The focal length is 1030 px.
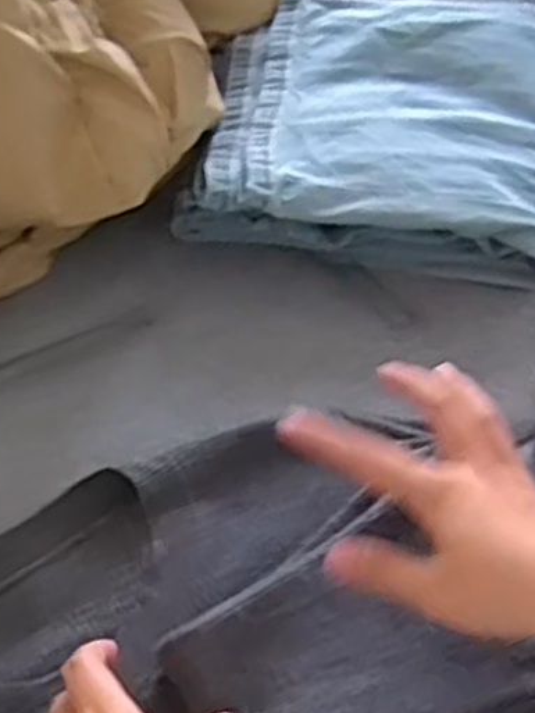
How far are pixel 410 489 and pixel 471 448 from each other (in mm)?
37

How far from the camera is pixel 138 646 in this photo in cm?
49.7

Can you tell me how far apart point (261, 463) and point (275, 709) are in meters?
0.15

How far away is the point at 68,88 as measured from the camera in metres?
0.56

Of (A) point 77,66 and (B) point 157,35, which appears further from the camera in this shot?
(B) point 157,35

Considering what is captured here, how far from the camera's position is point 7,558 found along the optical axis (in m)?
0.53

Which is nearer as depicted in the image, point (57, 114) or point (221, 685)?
point (221, 685)

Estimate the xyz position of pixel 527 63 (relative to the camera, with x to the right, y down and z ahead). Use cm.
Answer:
(18.4, -20.7, 73.6)

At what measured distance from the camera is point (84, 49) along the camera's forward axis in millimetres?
564

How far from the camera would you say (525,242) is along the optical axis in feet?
2.10

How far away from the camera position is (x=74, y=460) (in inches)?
22.53

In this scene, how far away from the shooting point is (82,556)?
1.729ft

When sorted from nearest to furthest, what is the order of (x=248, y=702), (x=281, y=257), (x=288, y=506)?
(x=248, y=702), (x=288, y=506), (x=281, y=257)

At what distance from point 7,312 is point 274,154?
0.641 feet

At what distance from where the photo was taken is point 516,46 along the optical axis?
74.9cm

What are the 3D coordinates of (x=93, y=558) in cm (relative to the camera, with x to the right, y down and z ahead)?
(-8.9, 10.4, 52.6)

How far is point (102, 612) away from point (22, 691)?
53 mm

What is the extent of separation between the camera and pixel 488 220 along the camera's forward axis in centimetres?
63.2

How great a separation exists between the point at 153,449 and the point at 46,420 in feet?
0.25

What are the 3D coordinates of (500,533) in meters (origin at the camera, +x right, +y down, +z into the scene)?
(0.097, 0.073, 0.425)

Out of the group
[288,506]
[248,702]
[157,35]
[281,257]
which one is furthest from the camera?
[281,257]

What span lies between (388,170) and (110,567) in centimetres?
30.3
